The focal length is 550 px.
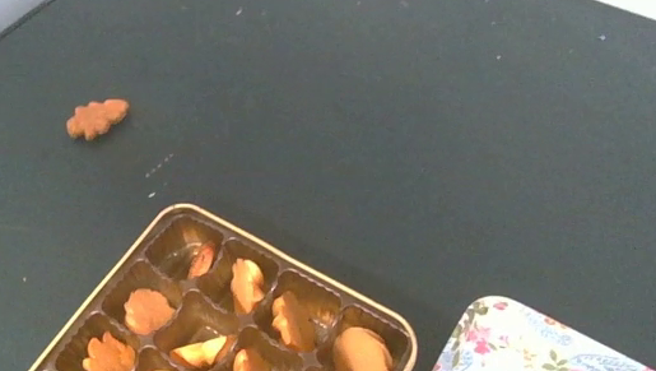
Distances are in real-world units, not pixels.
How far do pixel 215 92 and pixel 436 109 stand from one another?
0.191 m

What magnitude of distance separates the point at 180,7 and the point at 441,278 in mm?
378

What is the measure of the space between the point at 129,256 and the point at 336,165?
0.185 metres

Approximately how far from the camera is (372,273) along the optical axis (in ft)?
1.298

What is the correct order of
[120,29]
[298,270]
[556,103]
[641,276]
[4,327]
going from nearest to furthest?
[298,270], [4,327], [641,276], [556,103], [120,29]

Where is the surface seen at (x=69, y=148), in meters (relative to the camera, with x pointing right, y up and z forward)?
(-0.225, 0.033, 0.454)

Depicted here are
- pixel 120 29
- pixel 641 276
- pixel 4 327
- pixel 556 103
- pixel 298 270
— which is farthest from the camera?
pixel 120 29

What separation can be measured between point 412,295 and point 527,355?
7.8 cm

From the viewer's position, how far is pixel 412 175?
44.5 cm

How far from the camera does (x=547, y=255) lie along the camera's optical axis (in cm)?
40.8

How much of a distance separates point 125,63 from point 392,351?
369mm

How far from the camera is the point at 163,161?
1.470ft

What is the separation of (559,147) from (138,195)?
0.334 meters

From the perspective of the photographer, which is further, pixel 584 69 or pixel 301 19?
pixel 301 19

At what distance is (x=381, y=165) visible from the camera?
450mm

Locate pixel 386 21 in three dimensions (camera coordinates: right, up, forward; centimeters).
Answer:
(5.3, 15.6, 54.8)

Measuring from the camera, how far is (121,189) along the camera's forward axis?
430 millimetres

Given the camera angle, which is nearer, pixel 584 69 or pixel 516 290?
pixel 516 290

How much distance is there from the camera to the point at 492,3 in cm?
56.3

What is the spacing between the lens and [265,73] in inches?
19.95

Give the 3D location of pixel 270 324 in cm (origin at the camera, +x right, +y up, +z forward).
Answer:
(-3.6, -8.6, 33.6)

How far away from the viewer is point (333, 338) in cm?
33.1
